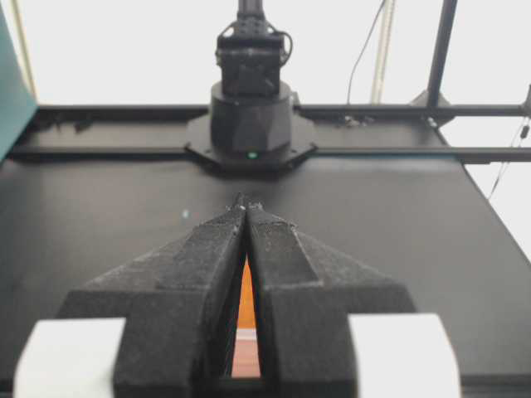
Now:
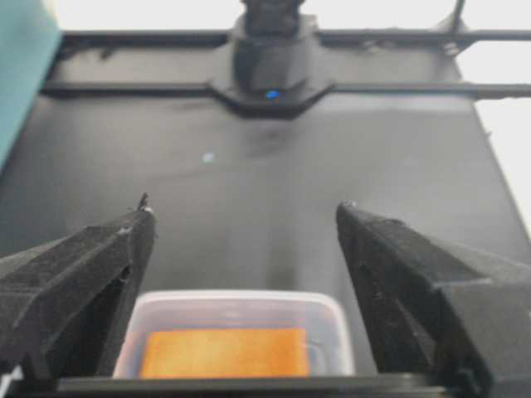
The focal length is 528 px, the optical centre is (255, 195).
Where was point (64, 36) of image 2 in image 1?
[38, 110]
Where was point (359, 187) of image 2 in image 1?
[350, 240]
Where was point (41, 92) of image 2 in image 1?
[11, 156]
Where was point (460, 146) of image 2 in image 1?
[452, 202]
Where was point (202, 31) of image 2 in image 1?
[182, 106]
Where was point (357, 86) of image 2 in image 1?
[340, 151]
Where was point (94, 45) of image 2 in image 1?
[70, 118]
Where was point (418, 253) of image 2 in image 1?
on the gripper
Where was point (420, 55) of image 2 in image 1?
[401, 126]
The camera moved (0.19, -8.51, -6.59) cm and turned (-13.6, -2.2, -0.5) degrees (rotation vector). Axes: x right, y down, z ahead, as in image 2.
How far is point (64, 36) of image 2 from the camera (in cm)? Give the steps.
Same point in image 1: (38, 110)
Lens distortion: small
With the camera's turn undone = (38, 110) rotated by (13.6, 2.2, 0.5) degrees = (49, -26)
Parallax in y = -26 − 36 = -62 px
Pixels from centre = -26 − 195 = -221 px
Depth = (focal length × move down − pixels from centre × move ahead) / parallax = (528 × (-8.51) − (-221) × (-6.59)) / (-62) = (-4493.28 − 1456.39) / (-62) = -5949.67 / (-62) = 96.0 cm
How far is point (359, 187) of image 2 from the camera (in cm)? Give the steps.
Same point in image 1: (350, 240)
Lens distortion: small
With the camera's turn undone = (350, 240) rotated by (13.6, 2.2, 0.5) degrees = (372, 115)
Parallax in y = 115 − 187 = -72 px
Pixels from centre = 115 − 195 = -80 px
Depth = (focal length × move down − pixels from centre × move ahead) / parallax = (528 × (-8.51) − (-80) × (-6.59)) / (-72) = (-4493.28 − 527.2) / (-72) = -5020.48 / (-72) = 69.7 cm
